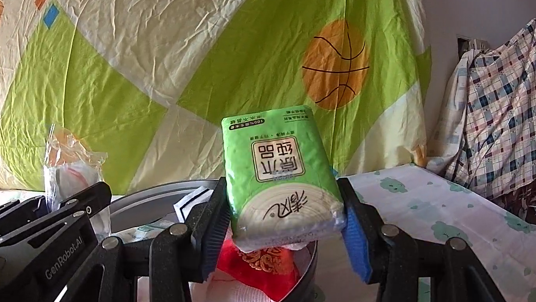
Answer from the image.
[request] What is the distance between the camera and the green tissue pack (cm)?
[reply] 9.6 cm
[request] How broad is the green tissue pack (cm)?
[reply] 4.7 cm
